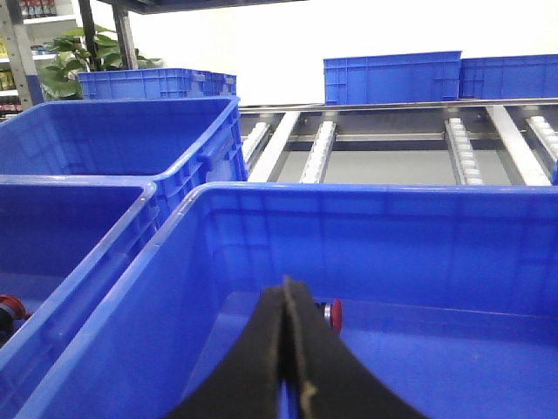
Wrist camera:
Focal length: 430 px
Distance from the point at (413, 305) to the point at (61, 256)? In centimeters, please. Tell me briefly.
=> ~47.3 centimeters
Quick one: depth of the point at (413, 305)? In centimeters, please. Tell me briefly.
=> Around 51.0 centimeters.
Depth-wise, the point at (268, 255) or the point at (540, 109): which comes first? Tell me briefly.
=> The closer one is the point at (268, 255).
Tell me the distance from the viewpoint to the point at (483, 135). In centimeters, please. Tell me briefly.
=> I'd say 100.7 centimeters.
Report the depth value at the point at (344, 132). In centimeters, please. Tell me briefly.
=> Its depth is about 111.3 centimeters.
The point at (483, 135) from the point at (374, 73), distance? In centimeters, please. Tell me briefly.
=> Around 50.1 centimeters, point to point.
